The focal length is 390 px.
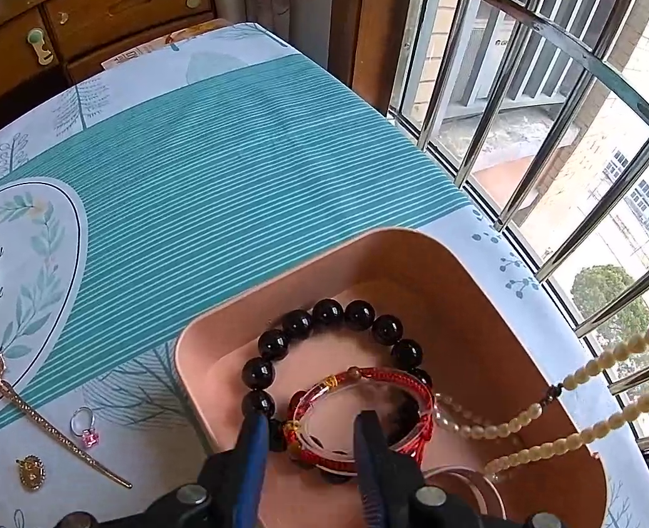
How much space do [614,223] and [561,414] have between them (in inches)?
57.48

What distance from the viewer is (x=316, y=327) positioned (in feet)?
0.624

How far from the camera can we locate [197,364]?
16.1 cm

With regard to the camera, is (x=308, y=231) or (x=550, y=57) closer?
(x=308, y=231)

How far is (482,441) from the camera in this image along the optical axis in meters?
0.164

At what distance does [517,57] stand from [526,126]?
114.2cm

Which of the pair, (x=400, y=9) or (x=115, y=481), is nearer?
(x=115, y=481)

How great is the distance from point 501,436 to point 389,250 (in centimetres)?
10.7

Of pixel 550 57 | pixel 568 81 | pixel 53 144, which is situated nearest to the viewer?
pixel 53 144

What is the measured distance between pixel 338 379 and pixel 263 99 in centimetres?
23.8

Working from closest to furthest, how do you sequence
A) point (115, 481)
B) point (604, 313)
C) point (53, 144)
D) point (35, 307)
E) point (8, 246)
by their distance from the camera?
point (115, 481), point (35, 307), point (8, 246), point (53, 144), point (604, 313)

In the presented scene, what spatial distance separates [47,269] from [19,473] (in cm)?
13.1

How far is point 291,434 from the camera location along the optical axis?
147mm

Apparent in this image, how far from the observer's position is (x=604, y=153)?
4.583 feet

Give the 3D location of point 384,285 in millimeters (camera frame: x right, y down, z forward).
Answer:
(33, 11, 208)

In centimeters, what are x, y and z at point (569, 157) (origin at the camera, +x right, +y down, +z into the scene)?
(118.3, -56.6, 155.9)

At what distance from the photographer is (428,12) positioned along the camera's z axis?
62.2cm

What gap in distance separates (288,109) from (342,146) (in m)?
0.060

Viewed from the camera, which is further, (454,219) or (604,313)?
(604,313)

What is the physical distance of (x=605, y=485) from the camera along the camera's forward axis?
0.370ft

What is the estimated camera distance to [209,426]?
12.3 centimetres

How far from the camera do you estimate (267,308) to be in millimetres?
170

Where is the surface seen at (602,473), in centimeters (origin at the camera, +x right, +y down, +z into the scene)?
(12.4, 8.4, 11.6)
